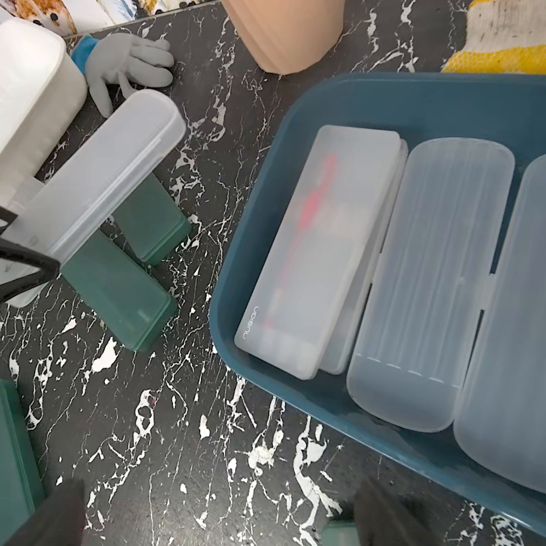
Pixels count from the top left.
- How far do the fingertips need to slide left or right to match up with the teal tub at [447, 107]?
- right by 175 millimeters
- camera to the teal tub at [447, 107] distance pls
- 284 millimeters
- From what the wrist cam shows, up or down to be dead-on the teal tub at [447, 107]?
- up
